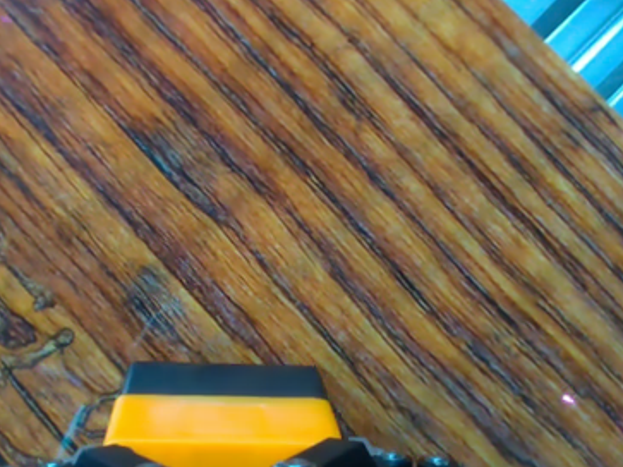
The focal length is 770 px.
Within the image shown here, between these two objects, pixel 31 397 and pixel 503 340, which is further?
pixel 503 340

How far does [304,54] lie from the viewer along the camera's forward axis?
33.5 centimetres

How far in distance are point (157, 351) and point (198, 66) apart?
0.122m

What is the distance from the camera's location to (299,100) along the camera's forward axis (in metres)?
0.334

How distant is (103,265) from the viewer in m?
0.317

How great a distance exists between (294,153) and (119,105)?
0.253 feet

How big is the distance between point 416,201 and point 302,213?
1.94 inches

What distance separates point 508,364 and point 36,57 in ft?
0.784

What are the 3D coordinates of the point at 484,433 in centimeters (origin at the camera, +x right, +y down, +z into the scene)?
(7.3, 8.5, 33.9)

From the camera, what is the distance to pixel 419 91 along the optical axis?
342 millimetres

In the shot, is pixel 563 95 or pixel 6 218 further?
pixel 563 95

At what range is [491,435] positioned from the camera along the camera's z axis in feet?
1.113

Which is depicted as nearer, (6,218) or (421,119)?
(6,218)

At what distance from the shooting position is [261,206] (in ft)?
1.079

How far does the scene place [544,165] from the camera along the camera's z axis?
34.9 cm

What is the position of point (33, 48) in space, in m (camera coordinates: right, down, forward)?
(-0.117, -0.078, 0.317)

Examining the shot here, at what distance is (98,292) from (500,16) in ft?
0.692

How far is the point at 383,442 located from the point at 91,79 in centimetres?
19.6

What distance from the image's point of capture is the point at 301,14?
1.103ft

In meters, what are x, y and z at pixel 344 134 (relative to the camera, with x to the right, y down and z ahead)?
(0.014, -0.042, 0.336)

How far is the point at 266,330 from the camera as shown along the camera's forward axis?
12.86 inches
